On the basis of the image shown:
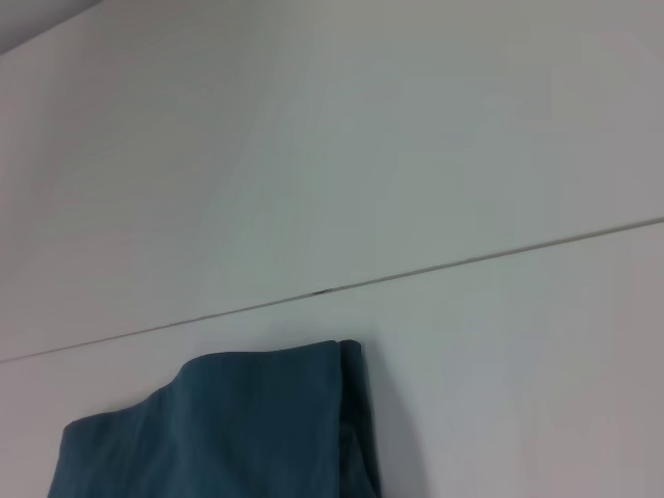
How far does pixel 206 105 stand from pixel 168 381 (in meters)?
0.314

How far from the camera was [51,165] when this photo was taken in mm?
777

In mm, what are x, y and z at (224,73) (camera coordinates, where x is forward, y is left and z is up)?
(691, 125, 195)

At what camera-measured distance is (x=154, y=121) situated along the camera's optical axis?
0.713m

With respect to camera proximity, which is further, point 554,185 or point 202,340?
point 202,340

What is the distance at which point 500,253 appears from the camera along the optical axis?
0.414 m

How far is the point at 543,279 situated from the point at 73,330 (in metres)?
0.430

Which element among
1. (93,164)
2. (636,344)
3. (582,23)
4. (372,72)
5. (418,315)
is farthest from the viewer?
(93,164)

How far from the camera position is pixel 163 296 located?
1.822 feet

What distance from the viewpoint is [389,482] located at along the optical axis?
1.223 feet

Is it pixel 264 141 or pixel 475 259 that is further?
pixel 264 141

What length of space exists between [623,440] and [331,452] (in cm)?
15.5

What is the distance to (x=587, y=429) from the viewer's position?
336 mm

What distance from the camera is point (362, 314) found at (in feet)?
1.450

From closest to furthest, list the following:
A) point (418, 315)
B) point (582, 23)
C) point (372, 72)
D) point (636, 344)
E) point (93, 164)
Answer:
point (636, 344) < point (418, 315) < point (582, 23) < point (372, 72) < point (93, 164)

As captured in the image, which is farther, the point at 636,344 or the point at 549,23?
the point at 549,23

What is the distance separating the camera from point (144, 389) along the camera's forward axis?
0.508 meters

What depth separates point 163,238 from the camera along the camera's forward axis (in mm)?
597

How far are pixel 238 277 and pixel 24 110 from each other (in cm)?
56.8

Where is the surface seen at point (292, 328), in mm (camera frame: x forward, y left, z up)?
(466, 34, -58)

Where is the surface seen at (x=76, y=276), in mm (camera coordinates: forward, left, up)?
(634, 262, -25)

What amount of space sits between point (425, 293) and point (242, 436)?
15.1 cm

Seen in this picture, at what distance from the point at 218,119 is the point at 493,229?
1.131 feet
